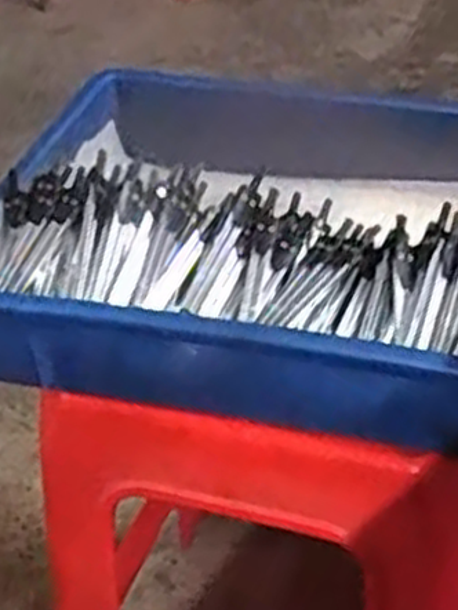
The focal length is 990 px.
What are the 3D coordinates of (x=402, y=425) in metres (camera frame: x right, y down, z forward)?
(0.092, 0.064, 0.520)

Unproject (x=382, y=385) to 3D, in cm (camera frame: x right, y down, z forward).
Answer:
(7.9, 4.1, 50.2)

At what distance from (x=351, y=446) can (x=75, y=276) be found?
0.616 feet

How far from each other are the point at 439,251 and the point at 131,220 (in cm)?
18.0

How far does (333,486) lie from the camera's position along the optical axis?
0.550 meters

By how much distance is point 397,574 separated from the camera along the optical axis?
573 millimetres

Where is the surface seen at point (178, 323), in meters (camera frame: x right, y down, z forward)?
(-0.026, 0.010, 0.517)

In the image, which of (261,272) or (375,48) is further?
(375,48)

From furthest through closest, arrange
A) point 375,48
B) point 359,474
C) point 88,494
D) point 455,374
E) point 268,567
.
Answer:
1. point 375,48
2. point 268,567
3. point 88,494
4. point 359,474
5. point 455,374

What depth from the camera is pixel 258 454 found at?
56.0 cm

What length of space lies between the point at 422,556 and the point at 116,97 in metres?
0.406

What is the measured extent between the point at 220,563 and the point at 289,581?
0.082 meters

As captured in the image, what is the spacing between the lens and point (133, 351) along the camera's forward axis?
1.772 feet

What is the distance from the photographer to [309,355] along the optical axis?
0.505 m

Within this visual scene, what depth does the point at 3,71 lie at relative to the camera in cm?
212.3

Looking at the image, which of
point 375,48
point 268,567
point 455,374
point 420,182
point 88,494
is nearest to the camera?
point 455,374

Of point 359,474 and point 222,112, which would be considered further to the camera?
point 222,112

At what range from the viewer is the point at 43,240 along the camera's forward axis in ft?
1.936

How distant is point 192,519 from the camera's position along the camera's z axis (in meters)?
1.083

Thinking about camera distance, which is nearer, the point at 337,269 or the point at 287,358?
the point at 287,358

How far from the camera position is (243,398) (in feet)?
1.787

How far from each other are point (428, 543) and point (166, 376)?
0.595 feet

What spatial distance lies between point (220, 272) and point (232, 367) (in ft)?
0.247
